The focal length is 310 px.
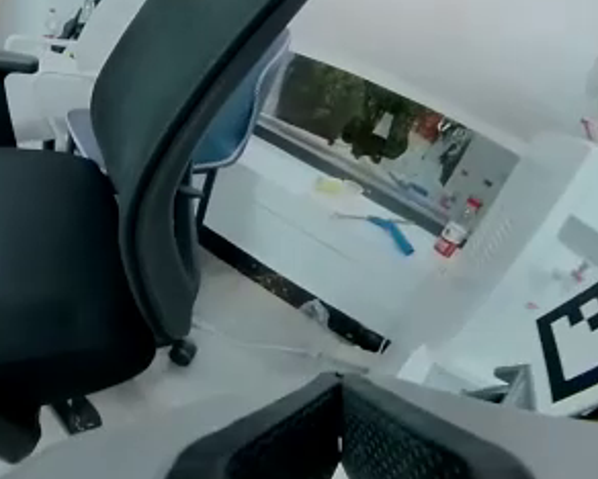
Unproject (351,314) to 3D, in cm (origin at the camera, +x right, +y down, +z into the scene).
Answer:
(16.9, 24.8, 99.7)

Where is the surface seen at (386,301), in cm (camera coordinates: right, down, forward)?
(26.7, 19.7, 92.9)

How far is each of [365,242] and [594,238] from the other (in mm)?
603

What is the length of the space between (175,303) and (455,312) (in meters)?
0.48

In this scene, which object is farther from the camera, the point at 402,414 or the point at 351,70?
the point at 351,70

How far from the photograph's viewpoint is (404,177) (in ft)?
3.84

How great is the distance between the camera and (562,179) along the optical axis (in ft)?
1.15

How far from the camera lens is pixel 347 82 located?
1.12m

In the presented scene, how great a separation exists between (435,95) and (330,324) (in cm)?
89.2

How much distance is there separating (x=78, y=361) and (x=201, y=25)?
1.123ft

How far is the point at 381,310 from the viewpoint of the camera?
94.4 cm

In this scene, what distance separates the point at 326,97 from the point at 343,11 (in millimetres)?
343

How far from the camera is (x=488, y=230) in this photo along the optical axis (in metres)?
0.57

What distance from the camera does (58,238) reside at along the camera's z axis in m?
0.36

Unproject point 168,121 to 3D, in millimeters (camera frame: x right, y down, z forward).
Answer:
(-101, -89, 223)

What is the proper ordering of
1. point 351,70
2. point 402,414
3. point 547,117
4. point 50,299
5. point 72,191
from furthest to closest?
point 351,70 → point 547,117 → point 72,191 → point 50,299 → point 402,414

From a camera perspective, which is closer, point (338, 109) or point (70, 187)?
point (70, 187)

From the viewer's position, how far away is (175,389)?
712 mm

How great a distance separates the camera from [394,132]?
44.12 inches

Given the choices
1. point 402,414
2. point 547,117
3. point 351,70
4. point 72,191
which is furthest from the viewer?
point 351,70

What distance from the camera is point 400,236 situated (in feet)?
2.88

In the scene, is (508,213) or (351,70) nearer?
(508,213)

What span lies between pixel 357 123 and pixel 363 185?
0.855 feet
